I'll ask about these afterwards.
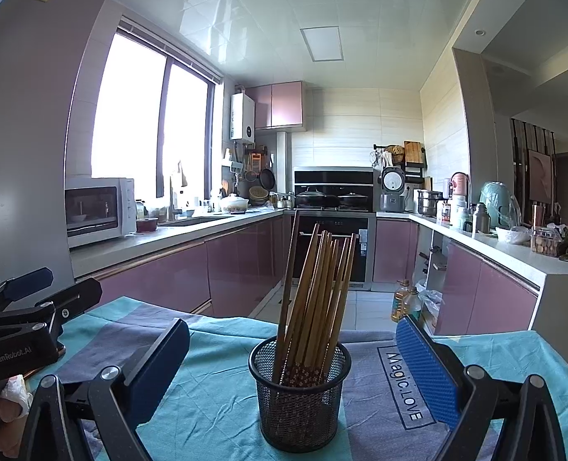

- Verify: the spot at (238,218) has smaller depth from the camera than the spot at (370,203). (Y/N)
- Y
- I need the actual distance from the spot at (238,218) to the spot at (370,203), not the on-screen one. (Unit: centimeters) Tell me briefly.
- Straight line: 151 cm.
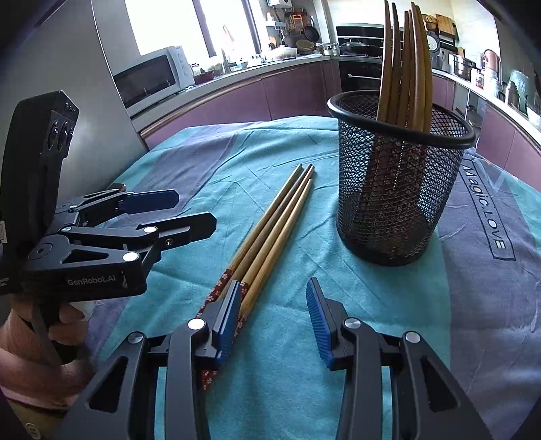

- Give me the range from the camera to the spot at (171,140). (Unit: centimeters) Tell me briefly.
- That's 41 cm.
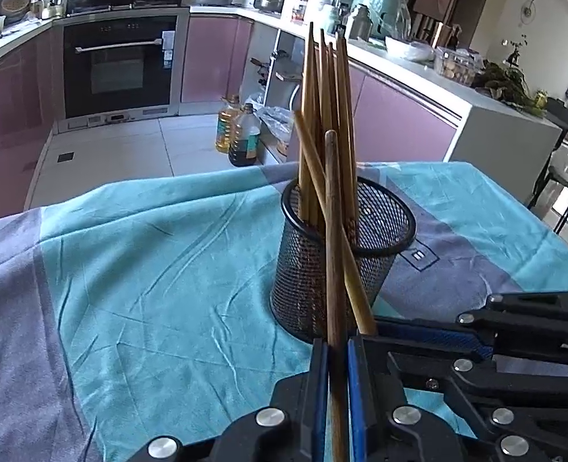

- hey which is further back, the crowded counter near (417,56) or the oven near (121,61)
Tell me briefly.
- The oven lies farther out.
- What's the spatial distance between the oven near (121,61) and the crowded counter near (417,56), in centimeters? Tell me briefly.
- Estimated: 181 cm.
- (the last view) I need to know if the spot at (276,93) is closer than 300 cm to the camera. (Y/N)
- Y
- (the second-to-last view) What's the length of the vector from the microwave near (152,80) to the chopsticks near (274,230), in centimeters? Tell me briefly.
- ~89 cm
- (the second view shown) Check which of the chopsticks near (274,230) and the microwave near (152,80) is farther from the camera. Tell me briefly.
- The farther one is the microwave.
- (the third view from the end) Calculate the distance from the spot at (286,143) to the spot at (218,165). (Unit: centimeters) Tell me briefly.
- roughly 91 cm
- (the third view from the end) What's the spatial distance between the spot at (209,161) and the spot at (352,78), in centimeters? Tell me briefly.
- I get 178 cm.
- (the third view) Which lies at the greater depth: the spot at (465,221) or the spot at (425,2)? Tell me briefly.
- Looks like the spot at (425,2).
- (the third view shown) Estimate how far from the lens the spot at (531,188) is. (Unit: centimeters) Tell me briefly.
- 105 cm or so.
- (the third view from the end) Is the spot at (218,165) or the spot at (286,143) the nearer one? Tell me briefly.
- That's the spot at (218,165).
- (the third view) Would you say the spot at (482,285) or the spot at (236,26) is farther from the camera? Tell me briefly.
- That's the spot at (236,26).
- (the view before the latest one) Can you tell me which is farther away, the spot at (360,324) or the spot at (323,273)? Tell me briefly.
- The spot at (323,273) is more distant.
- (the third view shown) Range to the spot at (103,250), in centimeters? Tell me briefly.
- It's about 27 cm away.
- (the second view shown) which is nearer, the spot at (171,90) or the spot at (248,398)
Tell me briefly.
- The spot at (248,398) is in front.
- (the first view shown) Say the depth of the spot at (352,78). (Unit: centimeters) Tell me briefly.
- Somewhere near 239 cm.
